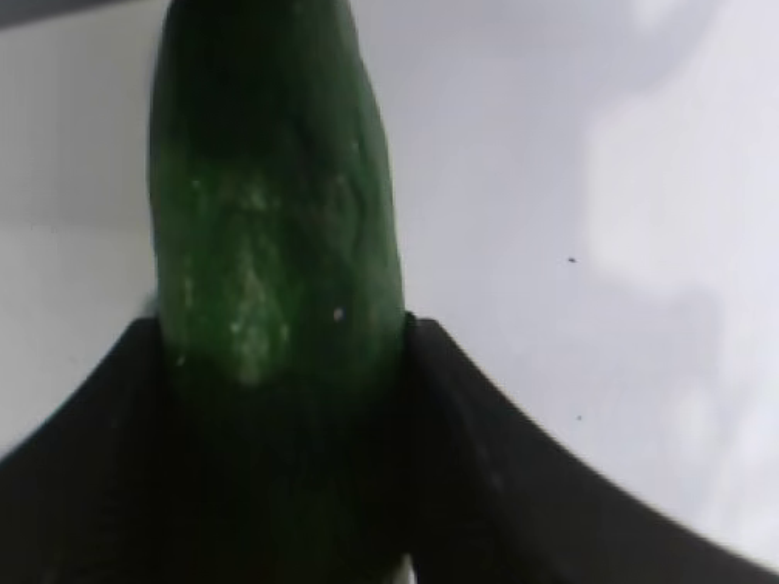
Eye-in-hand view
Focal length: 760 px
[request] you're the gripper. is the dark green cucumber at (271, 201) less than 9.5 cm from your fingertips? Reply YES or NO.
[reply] YES
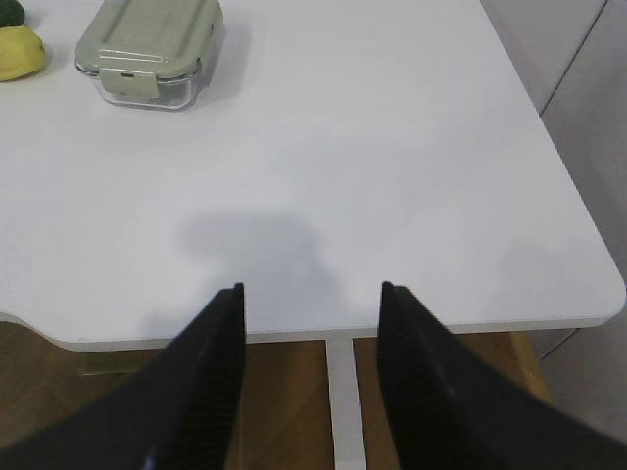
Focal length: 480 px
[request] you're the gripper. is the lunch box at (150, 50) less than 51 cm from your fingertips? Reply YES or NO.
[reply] YES
